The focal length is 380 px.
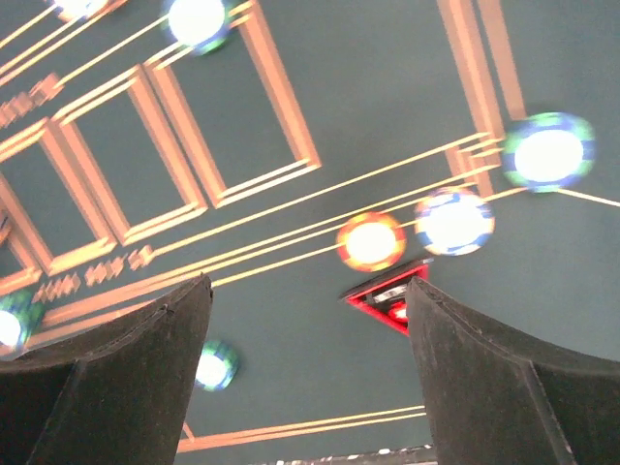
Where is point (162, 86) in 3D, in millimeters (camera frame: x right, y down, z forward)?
(-100, -101, 254)

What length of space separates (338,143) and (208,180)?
0.318 ft

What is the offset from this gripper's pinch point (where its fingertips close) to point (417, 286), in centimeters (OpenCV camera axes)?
(3.9, -0.2, -1.5)

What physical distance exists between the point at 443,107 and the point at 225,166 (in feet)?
0.481

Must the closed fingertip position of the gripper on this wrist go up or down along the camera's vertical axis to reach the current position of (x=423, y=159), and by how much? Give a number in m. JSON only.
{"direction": "up", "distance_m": 0.068}

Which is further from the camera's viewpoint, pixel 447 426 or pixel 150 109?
pixel 150 109

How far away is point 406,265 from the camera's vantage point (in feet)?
0.848

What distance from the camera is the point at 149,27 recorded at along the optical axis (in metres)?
0.242

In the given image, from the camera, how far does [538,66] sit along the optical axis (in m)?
0.206

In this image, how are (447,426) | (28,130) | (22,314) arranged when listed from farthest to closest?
(22,314) > (28,130) > (447,426)

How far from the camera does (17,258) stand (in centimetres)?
33.7

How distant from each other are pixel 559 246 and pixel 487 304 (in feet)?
0.191

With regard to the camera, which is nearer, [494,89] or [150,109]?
[494,89]

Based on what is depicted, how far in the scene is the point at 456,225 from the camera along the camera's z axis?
0.228 metres

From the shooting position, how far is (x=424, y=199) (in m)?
0.244

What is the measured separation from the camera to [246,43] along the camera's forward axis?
233 millimetres

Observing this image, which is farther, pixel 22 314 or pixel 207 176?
pixel 22 314

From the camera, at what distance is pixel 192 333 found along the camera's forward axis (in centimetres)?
12.7

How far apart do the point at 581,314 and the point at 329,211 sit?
18.1cm

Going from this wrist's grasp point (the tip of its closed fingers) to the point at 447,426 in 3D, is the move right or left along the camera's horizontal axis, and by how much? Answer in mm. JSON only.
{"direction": "right", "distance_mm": 39}

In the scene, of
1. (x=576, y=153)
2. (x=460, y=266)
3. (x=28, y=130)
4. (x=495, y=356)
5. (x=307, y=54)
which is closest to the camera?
(x=495, y=356)

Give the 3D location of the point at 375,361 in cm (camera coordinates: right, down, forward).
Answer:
(5.1, 9.8, 29.7)

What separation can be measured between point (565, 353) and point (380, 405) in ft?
0.852

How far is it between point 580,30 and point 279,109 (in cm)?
17.0

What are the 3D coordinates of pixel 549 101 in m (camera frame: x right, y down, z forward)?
(0.134, -0.076, 0.211)

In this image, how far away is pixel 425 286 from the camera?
131 mm

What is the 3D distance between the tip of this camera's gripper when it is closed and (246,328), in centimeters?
17.9
